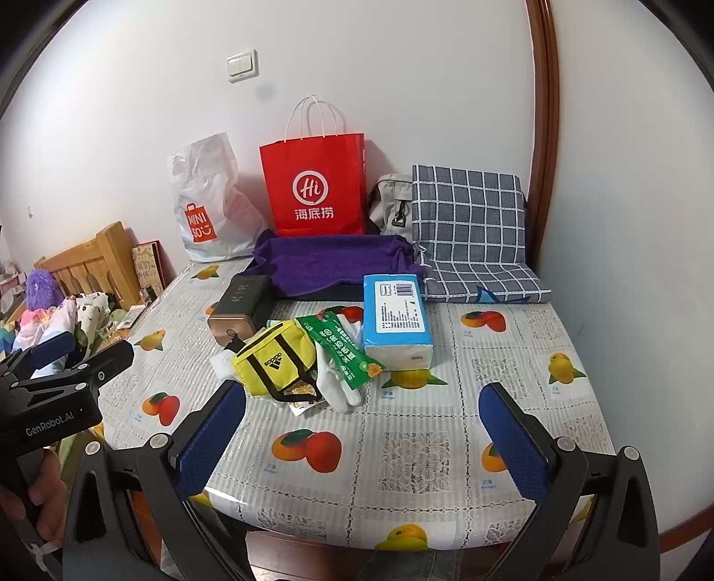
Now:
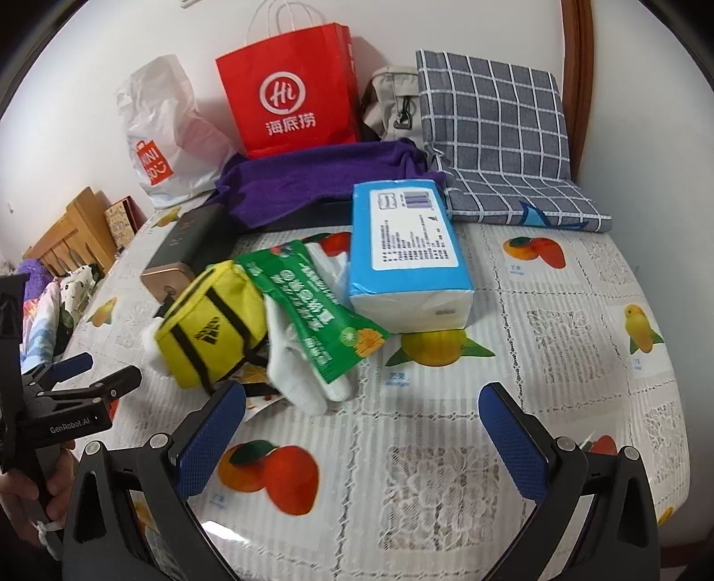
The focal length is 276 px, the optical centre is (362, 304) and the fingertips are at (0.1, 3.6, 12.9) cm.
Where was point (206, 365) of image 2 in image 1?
[272, 381]
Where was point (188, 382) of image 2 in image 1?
[259, 391]
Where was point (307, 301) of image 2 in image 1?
[340, 347]
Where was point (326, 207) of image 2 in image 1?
[343, 287]
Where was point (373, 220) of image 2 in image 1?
[377, 302]
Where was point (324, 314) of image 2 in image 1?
[350, 354]
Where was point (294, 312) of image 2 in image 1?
[334, 352]
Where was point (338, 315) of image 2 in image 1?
[357, 355]
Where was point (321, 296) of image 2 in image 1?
[348, 345]
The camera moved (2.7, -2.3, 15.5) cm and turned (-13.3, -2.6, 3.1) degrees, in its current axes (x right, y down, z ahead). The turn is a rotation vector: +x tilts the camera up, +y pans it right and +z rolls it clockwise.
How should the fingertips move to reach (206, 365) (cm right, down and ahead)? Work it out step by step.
Same point in image 1: (272, 381)
Lens distortion: too large to triangulate
Estimated depth ≈ 18.8 cm
Right of the camera ≈ -12.2 cm
Down from the camera ≈ 4.8 cm
From the fingertips = (right, down, depth) - fingertips = (-12.2, 4.8, 18.8) - (0.1, 3.6, 12.9) = (-12.3, 1.2, 5.9) cm
Between the fingers? no
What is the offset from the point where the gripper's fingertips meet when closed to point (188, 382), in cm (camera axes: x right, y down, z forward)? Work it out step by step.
Same point in image 1: (259, 391)
Lens distortion: too large to triangulate
Estimated depth ≈ 18.2 cm
Right of the camera ≈ -13.9 cm
Down from the camera ≈ 6.2 cm
From the fingertips = (right, down, depth) - fingertips = (-13.9, 6.2, 18.2) - (0.1, 3.6, 12.9) = (-14.0, 2.6, 5.3) cm
Between the fingers? no
